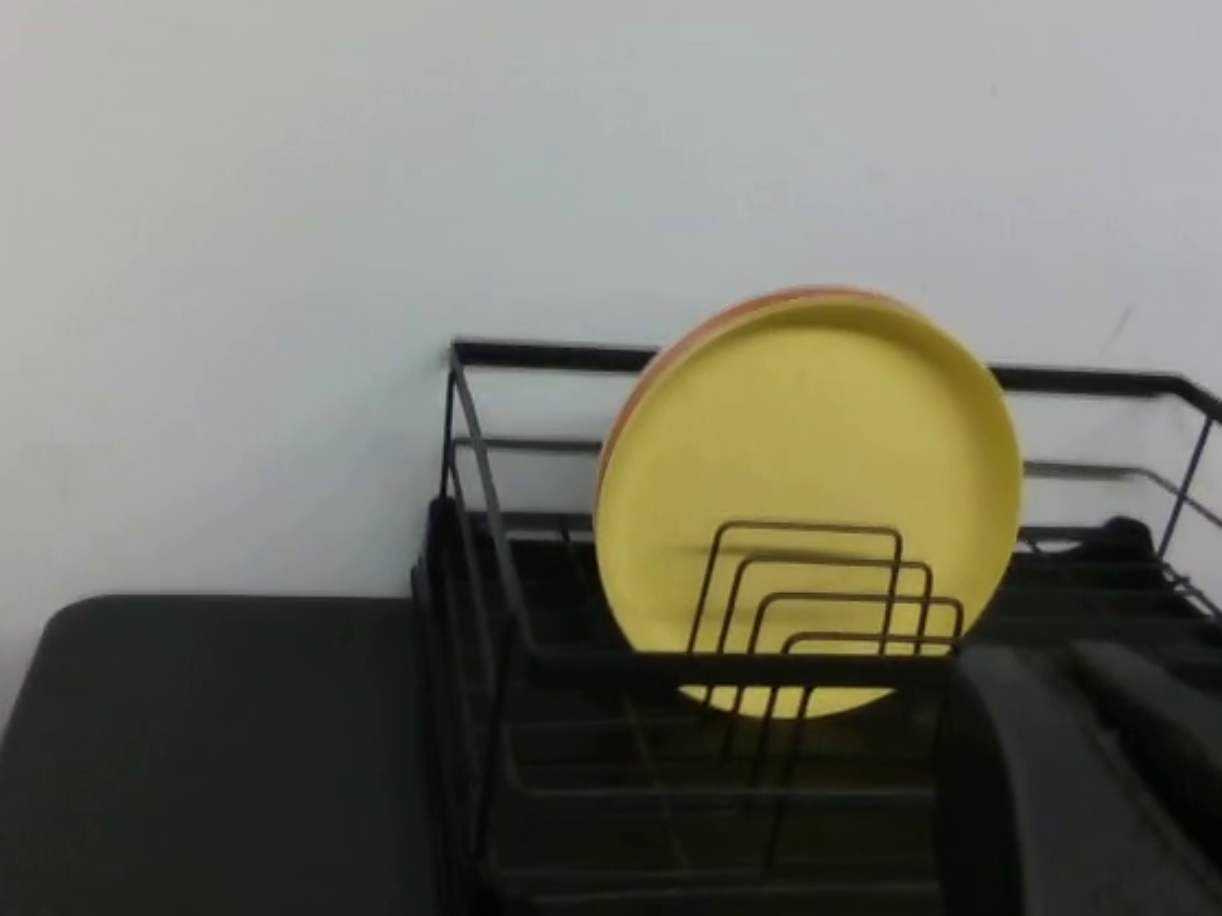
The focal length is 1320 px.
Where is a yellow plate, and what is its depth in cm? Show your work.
Position in the image: (814, 403)
Opposite edges: (602, 470), (1019, 470)
Size in pixels = 1019 - 602 = 417 px
Physical size ≈ 19.6 cm
Distance from the camera = focal length × physical size / size in pixels = 1320 × 19.6 / 417 = 62.0 cm
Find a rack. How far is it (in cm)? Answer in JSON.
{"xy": [591, 823], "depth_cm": 55.4}
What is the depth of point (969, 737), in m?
0.105
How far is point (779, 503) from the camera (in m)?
0.631
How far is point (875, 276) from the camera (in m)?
0.726
